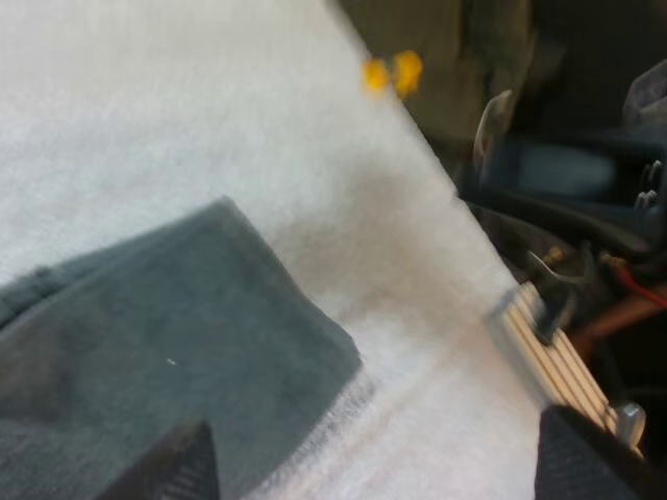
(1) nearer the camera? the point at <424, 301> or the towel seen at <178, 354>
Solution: towel seen at <178, 354>
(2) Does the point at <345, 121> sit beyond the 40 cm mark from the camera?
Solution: yes
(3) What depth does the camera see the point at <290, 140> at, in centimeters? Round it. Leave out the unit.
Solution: 48
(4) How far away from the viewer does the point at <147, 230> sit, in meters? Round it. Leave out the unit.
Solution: 0.36
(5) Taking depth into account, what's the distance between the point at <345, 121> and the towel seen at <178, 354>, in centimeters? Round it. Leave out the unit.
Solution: 28
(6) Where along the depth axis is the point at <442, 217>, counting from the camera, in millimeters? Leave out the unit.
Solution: 576
